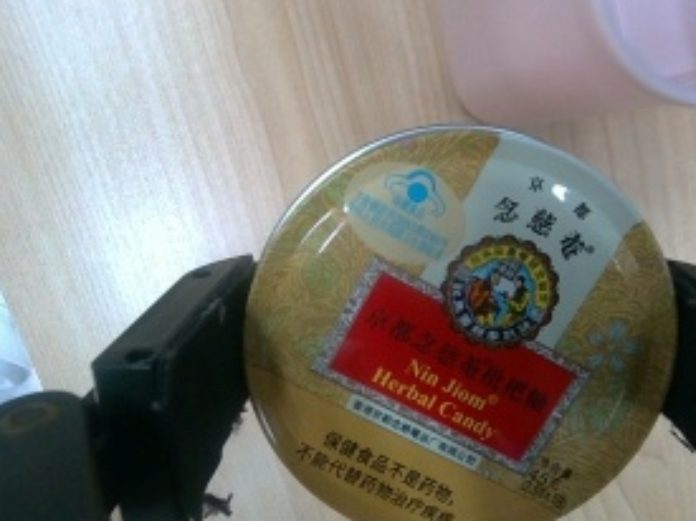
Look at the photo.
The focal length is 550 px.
<question>how far away is the spot at (x=216, y=400) from the round gold candy tin at (x=456, y=330)
(Unit: inches) Leave out the unit.</question>
<answer>1.4</answer>
<question>How far off is the spot at (x=669, y=385) from the spot at (x=545, y=221)? (Unit: inches) Leave out the unit.</question>
<answer>1.4</answer>
<question>Where along the depth axis is the round gold candy tin at (x=456, y=330), counting from the camera? (Unit: inches) Leave out the unit.</question>
<answer>3.2</answer>
<question>I'd like to know the distance between the spot at (x=446, y=378) and the spot at (x=153, y=464). (Unit: inches) Leave out the unit.</question>
<answer>1.6</answer>
<question>How far is the spot at (x=459, y=289) located from the spot at (x=221, y=347)? (Unit: inches) Leave out the unit.</question>
<answer>1.4</answer>
<question>Find the depth of the spot at (x=545, y=221). (Unit: inches) Leave out the unit.</question>
<answer>3.1</answer>
<question>How far away does the spot at (x=216, y=400) sit from the point where this was shot? (Unit: inches) Leave out the unit.</question>
<answer>3.2</answer>
